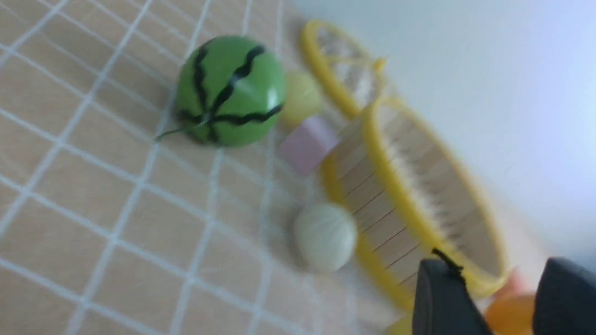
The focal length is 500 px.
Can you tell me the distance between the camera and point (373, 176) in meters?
0.427

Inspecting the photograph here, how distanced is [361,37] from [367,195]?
1.409ft

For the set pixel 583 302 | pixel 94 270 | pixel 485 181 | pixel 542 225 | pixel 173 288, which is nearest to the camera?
pixel 583 302

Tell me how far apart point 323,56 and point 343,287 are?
1.066 ft

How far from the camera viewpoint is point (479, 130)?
908 mm

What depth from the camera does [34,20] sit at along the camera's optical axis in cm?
31.5

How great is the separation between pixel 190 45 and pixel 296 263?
215 millimetres

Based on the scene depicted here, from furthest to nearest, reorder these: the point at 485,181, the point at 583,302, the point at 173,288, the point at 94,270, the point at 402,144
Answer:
the point at 485,181
the point at 402,144
the point at 173,288
the point at 94,270
the point at 583,302

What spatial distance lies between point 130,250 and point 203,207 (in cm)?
6.9

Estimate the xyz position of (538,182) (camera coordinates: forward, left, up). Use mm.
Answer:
(995, -482, -31)

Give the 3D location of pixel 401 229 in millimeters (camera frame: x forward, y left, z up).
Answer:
(412, -86, -52)

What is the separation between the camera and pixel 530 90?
85.3 cm

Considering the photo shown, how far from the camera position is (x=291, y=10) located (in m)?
0.720

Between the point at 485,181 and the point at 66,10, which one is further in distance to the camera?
the point at 485,181

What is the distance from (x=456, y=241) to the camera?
22.30 inches

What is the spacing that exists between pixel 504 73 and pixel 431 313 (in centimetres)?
82.4

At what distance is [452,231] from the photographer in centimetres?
57.6

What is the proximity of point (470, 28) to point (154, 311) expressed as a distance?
69.3 cm

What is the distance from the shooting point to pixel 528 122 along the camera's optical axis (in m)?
0.898

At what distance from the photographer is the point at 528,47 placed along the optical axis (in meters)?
0.797

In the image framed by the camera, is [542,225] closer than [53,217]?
No

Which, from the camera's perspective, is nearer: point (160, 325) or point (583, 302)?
point (583, 302)

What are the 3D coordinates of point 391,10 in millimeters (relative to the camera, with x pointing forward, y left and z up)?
(759, -142, 239)
